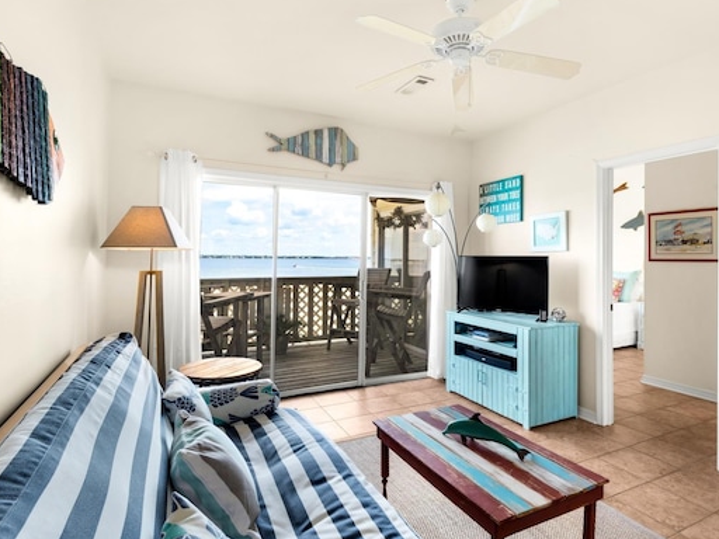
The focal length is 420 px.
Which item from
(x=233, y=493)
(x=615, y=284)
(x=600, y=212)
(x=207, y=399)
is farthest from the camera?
(x=615, y=284)

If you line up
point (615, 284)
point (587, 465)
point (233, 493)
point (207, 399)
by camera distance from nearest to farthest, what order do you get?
point (233, 493) < point (207, 399) < point (587, 465) < point (615, 284)

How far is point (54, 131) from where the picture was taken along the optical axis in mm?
1751

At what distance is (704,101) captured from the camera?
2.55 m

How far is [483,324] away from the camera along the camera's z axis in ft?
11.9

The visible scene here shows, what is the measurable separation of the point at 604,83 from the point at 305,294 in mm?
3134

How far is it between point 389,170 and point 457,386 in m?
2.25

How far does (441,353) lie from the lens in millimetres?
4497

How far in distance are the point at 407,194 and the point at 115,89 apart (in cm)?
266

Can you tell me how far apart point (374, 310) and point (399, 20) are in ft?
8.90

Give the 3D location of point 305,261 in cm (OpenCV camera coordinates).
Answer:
(-51, -7, 411)

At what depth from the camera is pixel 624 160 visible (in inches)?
120

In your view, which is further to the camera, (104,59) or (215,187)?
(215,187)

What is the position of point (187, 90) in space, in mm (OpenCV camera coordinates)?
(-1368, -1434, 3520)

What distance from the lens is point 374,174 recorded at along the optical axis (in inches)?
167

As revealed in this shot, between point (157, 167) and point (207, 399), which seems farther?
point (157, 167)

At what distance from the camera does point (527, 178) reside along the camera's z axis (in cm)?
393

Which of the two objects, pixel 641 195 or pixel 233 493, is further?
pixel 641 195

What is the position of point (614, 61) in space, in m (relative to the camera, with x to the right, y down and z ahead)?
(1.72, -1.40, 2.75)

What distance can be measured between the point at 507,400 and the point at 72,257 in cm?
310

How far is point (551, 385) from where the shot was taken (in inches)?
127

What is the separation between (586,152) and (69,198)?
3517mm

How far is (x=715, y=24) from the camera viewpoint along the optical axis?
7.47 ft
